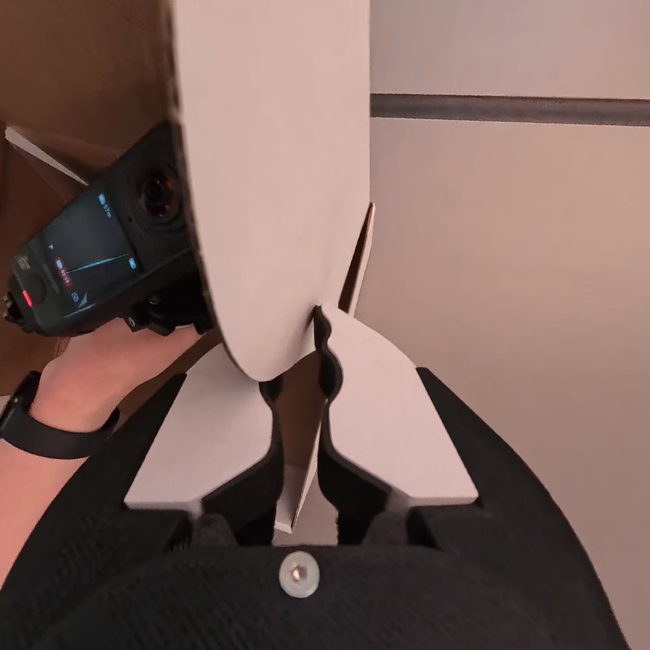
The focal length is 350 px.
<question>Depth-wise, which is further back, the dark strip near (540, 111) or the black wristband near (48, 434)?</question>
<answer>the dark strip</answer>
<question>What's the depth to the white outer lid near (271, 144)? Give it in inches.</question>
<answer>roughly 3.0 in</answer>
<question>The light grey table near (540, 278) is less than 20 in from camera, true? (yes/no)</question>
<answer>yes</answer>
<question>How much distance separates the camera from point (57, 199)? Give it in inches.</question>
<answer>roughly 12.2 in</answer>
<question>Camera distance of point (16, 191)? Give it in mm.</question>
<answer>roughly 278 mm</answer>
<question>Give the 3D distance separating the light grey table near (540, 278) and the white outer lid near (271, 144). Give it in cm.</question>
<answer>roughly 32.3 cm</answer>
